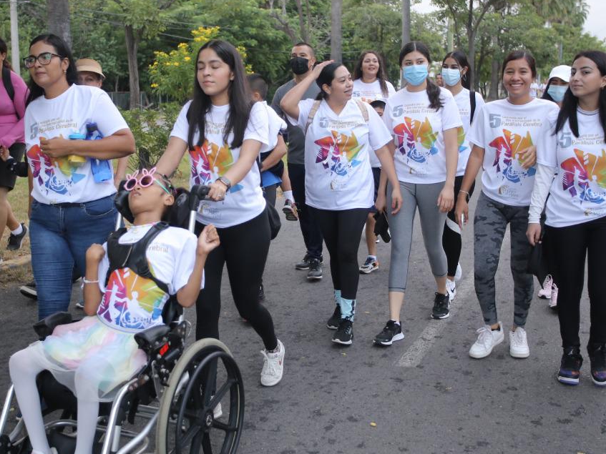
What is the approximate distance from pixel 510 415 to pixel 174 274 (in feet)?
6.78

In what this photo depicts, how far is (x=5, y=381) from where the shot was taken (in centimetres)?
437

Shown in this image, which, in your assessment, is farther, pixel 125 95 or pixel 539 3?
pixel 539 3

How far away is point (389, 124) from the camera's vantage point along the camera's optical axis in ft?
17.4

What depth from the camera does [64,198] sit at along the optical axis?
12.4 ft

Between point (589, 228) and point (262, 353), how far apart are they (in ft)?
6.76

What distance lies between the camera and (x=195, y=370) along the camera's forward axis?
2.95 m

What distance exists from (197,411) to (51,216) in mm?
1434

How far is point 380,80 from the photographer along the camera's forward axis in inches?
256

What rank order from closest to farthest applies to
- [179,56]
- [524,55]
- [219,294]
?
[219,294] < [524,55] < [179,56]

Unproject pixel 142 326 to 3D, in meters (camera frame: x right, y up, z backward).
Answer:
(-0.69, -0.42, -3.03)

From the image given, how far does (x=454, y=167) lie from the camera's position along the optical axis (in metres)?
5.06

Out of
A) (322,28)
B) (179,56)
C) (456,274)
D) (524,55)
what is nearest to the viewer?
(524,55)

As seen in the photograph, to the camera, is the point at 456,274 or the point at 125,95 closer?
the point at 456,274

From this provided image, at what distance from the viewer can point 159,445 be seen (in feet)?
8.91

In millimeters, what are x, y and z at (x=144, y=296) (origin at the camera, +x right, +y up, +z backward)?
(-680, -298, -3042)

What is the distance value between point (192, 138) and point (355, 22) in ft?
115

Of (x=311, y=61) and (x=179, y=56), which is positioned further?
(x=179, y=56)

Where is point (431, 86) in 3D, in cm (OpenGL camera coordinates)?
(93, 102, -522)

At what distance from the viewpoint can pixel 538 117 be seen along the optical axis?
15.2 feet

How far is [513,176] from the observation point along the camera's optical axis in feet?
15.3

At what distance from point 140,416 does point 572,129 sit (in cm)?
287

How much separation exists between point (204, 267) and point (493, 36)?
128 feet
